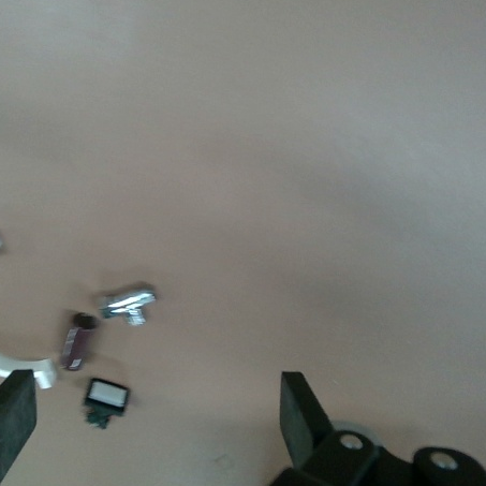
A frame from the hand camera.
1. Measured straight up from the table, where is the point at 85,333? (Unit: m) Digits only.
0.023
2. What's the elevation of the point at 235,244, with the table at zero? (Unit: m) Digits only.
0.000
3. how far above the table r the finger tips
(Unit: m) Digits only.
0.279
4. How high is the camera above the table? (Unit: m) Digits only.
0.410
